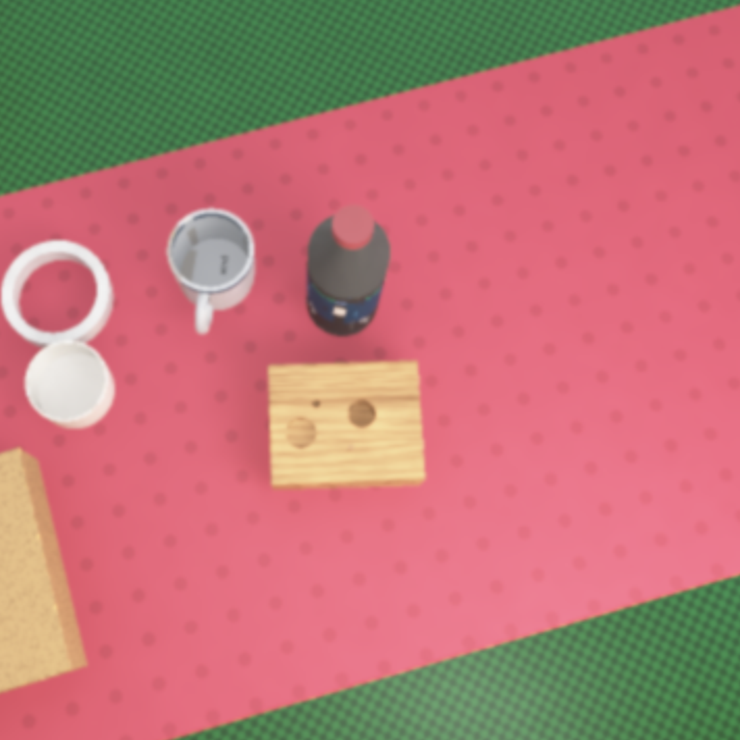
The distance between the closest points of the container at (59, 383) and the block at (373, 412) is 137 millimetres.
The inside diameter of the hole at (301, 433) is 26 millimetres.
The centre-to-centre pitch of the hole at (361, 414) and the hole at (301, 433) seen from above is 54 millimetres.
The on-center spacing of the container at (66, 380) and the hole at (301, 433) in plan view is 204 millimetres.
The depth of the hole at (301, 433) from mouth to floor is 8 millimetres.
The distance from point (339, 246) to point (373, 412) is 191 millimetres.
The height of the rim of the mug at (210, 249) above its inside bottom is 63 millimetres.
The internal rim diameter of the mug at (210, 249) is 67 millimetres.
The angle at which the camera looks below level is 77°.
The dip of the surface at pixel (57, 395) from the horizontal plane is 0°.
